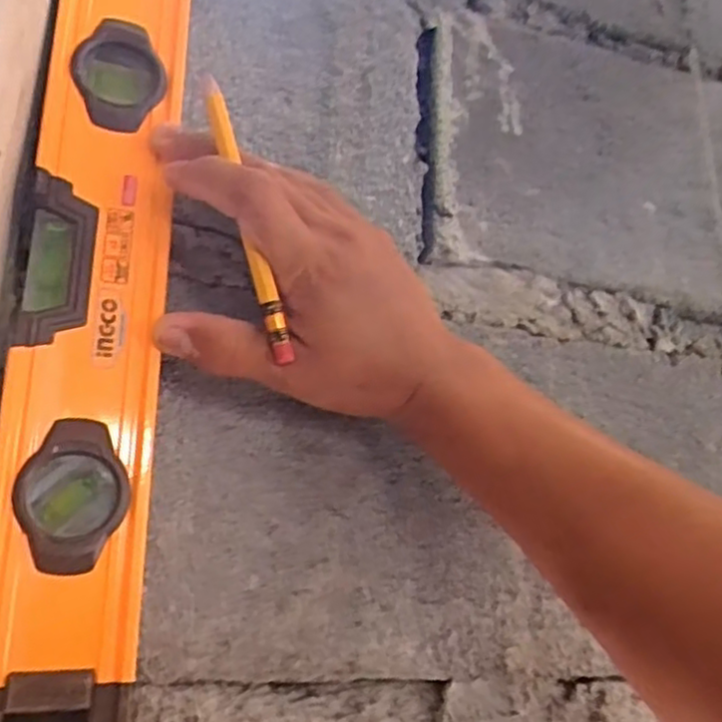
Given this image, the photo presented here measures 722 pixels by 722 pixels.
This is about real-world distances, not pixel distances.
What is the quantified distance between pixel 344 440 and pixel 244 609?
9.3 cm

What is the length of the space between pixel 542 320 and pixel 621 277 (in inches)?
2.68

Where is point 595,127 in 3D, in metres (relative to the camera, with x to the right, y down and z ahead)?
(0.157, -0.156, 0.489)

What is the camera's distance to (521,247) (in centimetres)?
44.6

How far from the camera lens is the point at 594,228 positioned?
46.5cm

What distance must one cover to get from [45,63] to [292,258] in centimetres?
14.9

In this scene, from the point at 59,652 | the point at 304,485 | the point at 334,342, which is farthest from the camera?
the point at 304,485

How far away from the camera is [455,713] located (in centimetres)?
35.6

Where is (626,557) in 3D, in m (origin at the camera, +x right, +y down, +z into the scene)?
(0.098, 0.073, 0.271)

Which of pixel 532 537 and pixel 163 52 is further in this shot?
pixel 163 52

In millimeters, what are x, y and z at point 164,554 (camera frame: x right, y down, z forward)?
(-87, 86, 324)

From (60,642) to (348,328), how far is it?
0.169 m

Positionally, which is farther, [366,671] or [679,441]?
[679,441]

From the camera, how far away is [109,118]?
340mm

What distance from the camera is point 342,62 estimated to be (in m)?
0.430

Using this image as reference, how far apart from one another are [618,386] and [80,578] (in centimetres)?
31.5

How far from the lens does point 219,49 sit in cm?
40.3

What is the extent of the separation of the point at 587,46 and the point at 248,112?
0.254 metres

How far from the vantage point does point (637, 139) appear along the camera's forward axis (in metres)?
0.494

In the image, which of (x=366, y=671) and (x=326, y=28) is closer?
(x=366, y=671)

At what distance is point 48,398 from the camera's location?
298 mm

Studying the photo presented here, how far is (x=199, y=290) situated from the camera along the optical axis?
1.205ft

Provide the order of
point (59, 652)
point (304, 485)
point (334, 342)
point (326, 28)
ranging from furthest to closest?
point (326, 28), point (304, 485), point (334, 342), point (59, 652)
